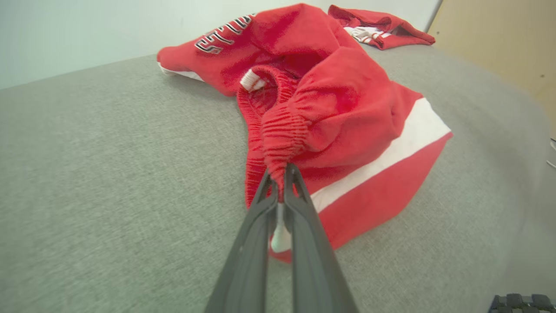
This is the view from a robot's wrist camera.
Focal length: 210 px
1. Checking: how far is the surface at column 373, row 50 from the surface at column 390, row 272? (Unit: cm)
~38 centimetres
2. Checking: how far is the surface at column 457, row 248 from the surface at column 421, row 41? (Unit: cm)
~48 centimetres
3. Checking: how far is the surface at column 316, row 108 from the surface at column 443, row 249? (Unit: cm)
~14 centimetres
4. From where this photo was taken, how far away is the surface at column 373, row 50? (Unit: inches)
~15 inches
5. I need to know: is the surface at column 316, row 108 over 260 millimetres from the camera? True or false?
false
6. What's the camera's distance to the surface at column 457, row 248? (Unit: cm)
~15 centimetres
